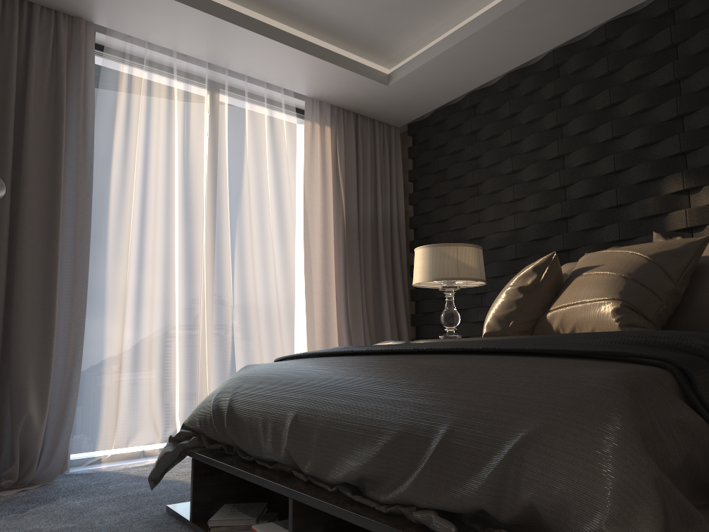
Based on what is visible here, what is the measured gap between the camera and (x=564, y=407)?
40.5 inches

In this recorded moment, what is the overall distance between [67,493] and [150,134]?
2.05m

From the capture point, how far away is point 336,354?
88.6 inches

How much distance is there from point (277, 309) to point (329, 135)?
4.61 ft

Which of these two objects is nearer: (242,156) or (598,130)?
(598,130)

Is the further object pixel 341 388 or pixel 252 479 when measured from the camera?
pixel 252 479

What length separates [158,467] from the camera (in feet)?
8.03

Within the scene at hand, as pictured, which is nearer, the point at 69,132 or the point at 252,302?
the point at 69,132

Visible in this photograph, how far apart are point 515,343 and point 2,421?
277 centimetres

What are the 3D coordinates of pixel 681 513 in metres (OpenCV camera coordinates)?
(0.50, 0.38, 0.90)

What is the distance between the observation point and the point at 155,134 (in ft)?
12.8

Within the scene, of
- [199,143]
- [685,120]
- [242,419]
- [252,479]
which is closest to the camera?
[252,479]

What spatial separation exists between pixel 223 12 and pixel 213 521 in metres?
2.79

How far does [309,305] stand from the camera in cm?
450

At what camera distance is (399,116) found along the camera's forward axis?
198 inches

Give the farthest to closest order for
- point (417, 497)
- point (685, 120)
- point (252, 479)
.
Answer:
point (685, 120)
point (252, 479)
point (417, 497)

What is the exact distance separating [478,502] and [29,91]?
3.30 metres

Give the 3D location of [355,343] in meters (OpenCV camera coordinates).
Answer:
(0.01, 0.57, 4.62)

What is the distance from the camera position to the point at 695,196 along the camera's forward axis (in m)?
2.99

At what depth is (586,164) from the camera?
3.59 m

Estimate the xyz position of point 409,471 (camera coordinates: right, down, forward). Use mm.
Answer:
(112, 419, 1261)

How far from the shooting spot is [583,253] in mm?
3529

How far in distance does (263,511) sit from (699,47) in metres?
2.96
